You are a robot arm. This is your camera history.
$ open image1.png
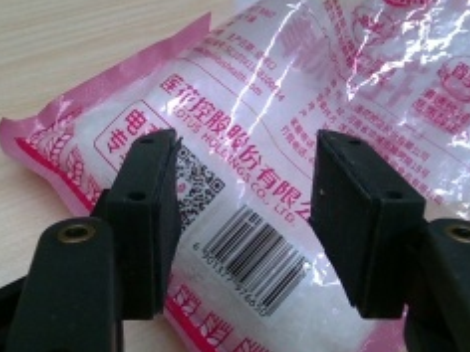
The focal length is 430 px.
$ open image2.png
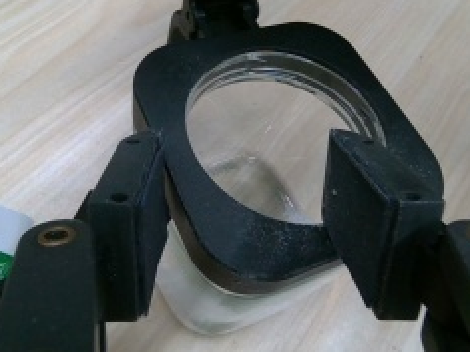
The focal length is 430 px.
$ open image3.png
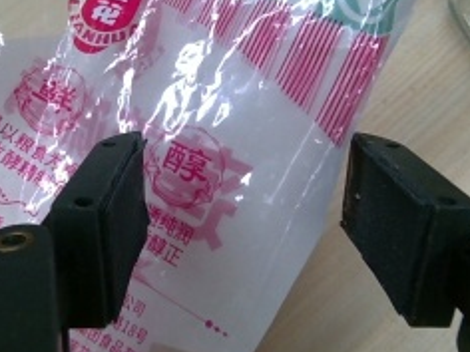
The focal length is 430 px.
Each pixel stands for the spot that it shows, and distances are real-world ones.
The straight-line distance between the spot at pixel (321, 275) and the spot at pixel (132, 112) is 7.4 centimeters.
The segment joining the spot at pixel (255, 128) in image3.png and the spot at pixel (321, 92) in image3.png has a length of 1.7 centimeters.
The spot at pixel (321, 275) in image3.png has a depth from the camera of 13.3 centimeters.
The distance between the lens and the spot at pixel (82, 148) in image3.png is 11.1 centimeters.
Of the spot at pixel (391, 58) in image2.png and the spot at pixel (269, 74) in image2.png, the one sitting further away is the spot at pixel (391, 58) in image2.png.
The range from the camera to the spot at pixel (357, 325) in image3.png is 12.7 centimeters.
